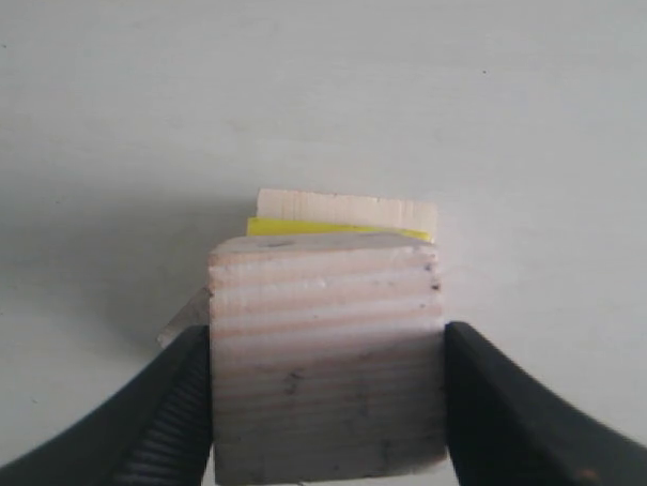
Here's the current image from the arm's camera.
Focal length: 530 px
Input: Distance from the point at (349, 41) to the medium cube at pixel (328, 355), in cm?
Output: Straight line: 25.6 centimetres.
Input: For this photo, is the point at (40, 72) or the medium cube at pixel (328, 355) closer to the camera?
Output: The medium cube at pixel (328, 355) is in front.
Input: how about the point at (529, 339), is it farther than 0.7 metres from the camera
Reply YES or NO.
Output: NO
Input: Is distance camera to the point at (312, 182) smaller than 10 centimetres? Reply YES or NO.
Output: NO
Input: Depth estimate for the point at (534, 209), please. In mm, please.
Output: It's about 306 millimetres away.
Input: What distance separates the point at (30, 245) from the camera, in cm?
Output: 33.8 centimetres or so.
